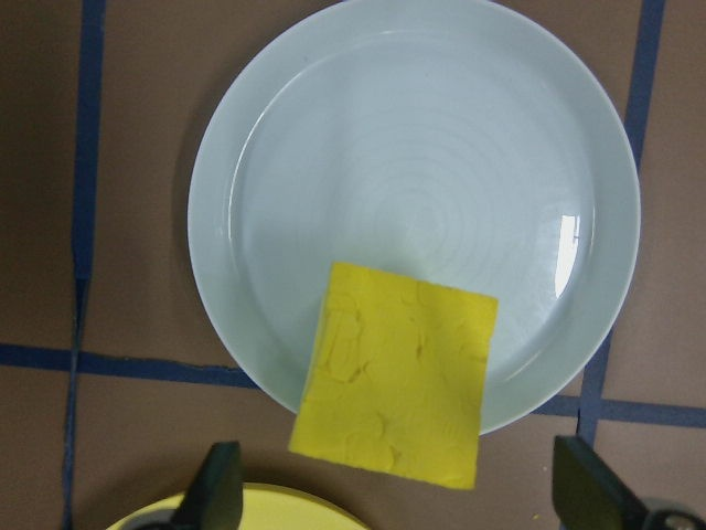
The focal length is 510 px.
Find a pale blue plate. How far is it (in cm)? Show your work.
Location: (414, 210)
Endpoints: (192, 183), (637, 233)
Span in pixels = √((637 - 192)² + (233 - 183)²) = 448 px
Actual span ≈ 18.7 cm
Distance from the camera = focal length · actual span / span in pixels = 510 · 18.7 / 448 = 21.3 cm
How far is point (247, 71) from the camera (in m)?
0.21
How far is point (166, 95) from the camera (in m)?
0.22
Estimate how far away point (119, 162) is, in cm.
22.3
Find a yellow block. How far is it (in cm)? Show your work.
Location: (395, 370)
Endpoints: (380, 471), (423, 282)
Span in pixels = √((423 - 380)² + (471 - 282)²) = 194 px
Actual span ≈ 6.2 cm
Distance from the camera = focal length · actual span / span in pixels = 510 · 6.2 / 194 = 16.3 cm
